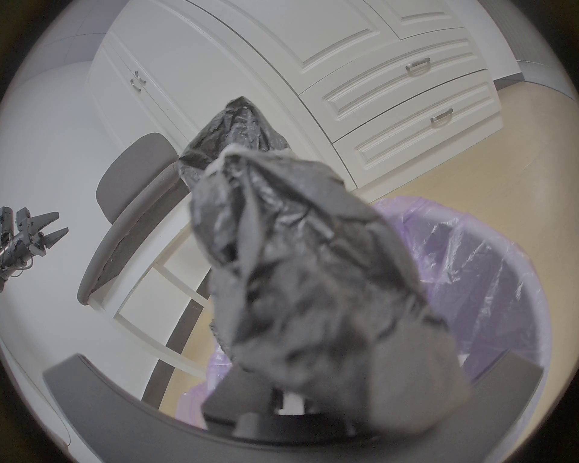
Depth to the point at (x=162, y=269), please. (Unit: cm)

51.7 centimetres.

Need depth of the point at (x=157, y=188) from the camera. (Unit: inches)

7.8 inches.

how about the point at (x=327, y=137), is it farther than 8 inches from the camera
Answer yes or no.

Yes.

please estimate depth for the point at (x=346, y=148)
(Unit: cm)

44.8 centimetres.

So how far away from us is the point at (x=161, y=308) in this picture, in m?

0.632 metres.

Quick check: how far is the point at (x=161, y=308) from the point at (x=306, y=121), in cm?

106.4 centimetres.

